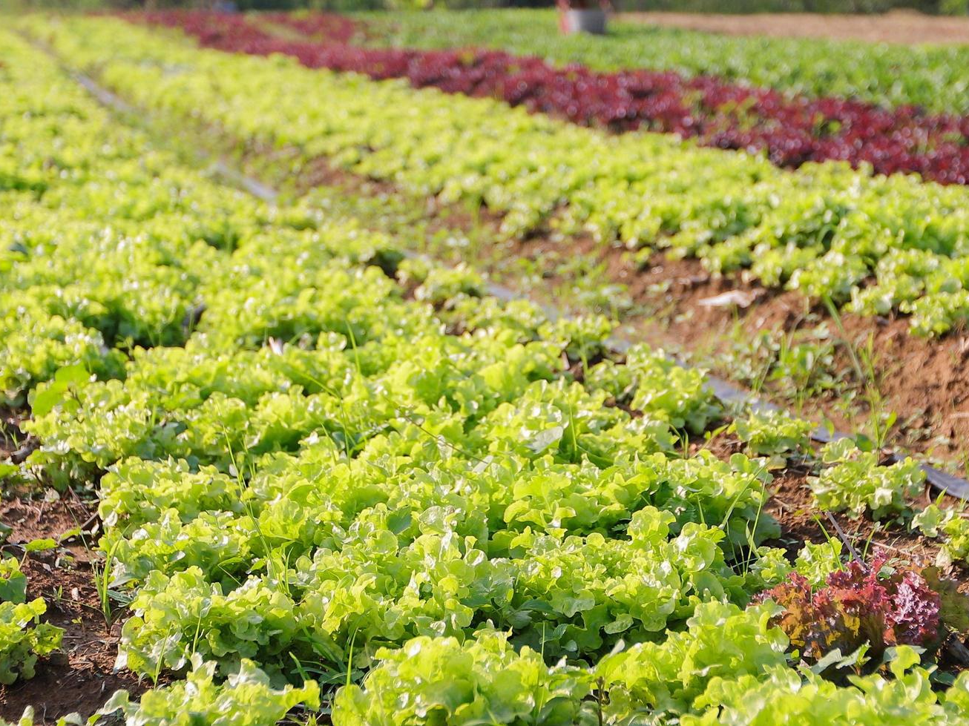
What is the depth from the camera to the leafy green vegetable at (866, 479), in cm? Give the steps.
Edge pixels: (821, 458), (923, 490)
Actual size across the line of sight ~ 35.0 cm
Size in pixels = sqrt((923 - 821)**2 + (490 - 458)**2) = 107 px
Focal length ~ 1020 px
Depth = focal length * actual size / size in pixels = 1020 * 35.0 / 107 = 333.6 cm
